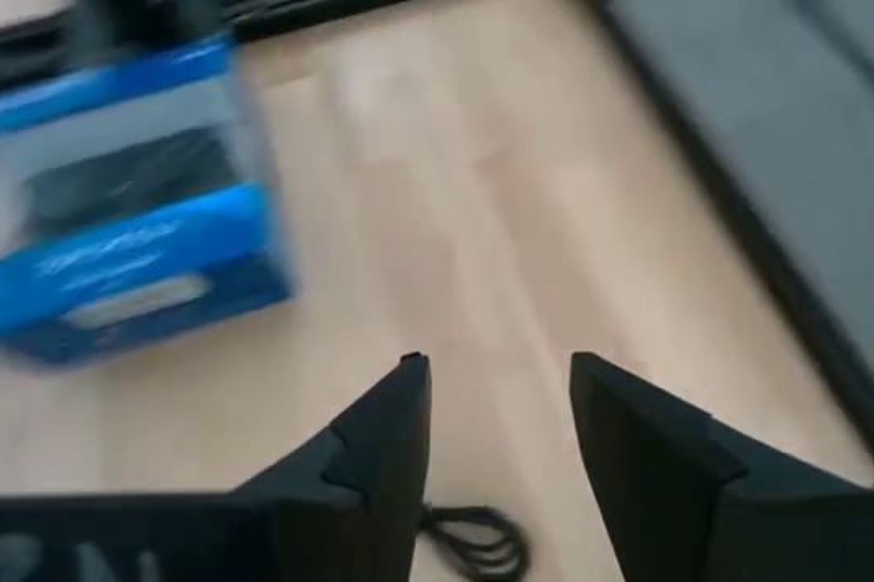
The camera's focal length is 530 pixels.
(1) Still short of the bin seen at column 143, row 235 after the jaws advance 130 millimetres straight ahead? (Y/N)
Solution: Y
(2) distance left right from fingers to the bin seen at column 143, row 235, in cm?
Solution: 19.1 centimetres to the left, roughly.
